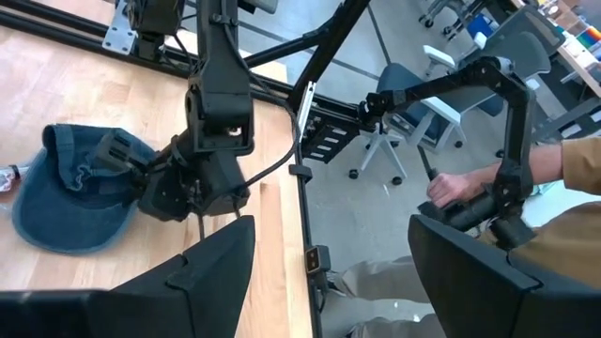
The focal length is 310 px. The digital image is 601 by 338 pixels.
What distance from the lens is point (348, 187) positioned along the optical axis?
1.969 m

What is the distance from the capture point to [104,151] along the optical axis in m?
0.392

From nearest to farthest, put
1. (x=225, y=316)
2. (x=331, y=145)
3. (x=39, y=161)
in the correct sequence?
(x=225, y=316), (x=39, y=161), (x=331, y=145)

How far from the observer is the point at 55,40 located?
0.616m

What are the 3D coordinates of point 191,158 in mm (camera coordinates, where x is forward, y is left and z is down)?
(392, 144, -18)

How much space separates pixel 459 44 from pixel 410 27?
2.792 feet

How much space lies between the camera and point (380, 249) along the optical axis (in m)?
1.838

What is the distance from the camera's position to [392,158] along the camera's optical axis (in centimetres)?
219.2

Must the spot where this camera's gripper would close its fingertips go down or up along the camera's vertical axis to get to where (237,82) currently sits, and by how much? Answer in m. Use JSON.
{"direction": "up", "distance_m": 0.127}

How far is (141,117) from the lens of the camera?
0.616 meters

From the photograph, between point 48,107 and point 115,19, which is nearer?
point 48,107

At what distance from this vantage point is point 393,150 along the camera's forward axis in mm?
2415

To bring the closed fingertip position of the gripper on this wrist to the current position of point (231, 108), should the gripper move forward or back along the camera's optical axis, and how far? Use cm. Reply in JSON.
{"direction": "forward", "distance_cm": 24.8}

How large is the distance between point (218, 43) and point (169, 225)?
1.064 feet

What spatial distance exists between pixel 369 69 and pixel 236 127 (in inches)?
114.02

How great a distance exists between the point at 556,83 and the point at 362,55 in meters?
2.026

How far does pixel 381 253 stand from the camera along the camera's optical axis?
5.987ft

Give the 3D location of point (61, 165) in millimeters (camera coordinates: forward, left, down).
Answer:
(445, 357, -9)

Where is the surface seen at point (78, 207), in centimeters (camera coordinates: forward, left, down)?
(45.9, 34.3, 5.3)

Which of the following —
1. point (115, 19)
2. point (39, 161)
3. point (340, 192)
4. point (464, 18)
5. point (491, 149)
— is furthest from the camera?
point (464, 18)

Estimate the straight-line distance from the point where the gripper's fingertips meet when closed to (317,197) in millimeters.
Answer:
1701

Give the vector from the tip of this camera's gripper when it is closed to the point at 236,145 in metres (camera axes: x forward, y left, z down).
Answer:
(0.275, 0.094, -0.053)

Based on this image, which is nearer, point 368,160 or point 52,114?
point 52,114

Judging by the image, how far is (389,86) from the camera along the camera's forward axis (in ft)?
5.963

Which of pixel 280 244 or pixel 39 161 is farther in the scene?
pixel 280 244

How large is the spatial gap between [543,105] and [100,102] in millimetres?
4226

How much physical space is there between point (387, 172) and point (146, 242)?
1.952 metres
